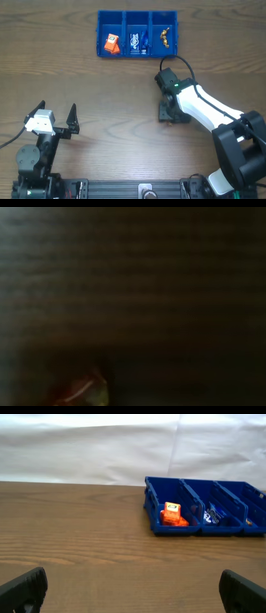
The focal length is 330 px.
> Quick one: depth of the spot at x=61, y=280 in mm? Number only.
78
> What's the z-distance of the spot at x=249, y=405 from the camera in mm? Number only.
95
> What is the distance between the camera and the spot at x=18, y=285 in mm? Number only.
77
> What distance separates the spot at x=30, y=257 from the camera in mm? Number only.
76
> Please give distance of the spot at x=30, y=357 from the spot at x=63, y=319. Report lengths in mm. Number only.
14
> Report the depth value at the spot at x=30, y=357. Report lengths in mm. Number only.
84
